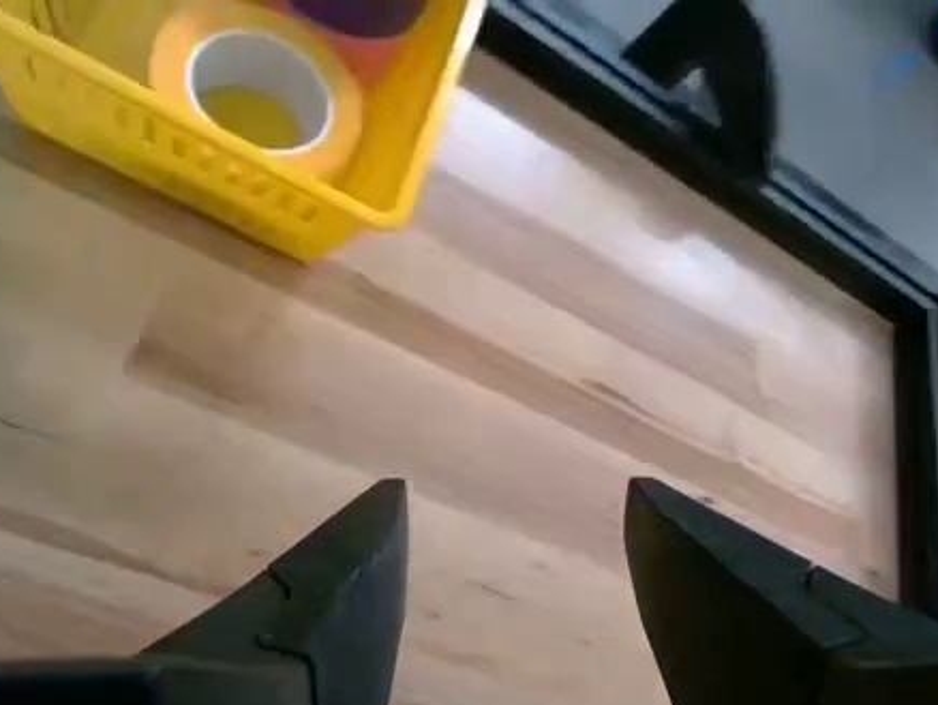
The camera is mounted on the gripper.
shift to point the gripper at the yellow tape roll @ (260,93) ... left 7.5 centimetres, up 6.6 centimetres
remaining stroke from the fingertips to the yellow tape roll @ (260,93) ... 14.0 centimetres
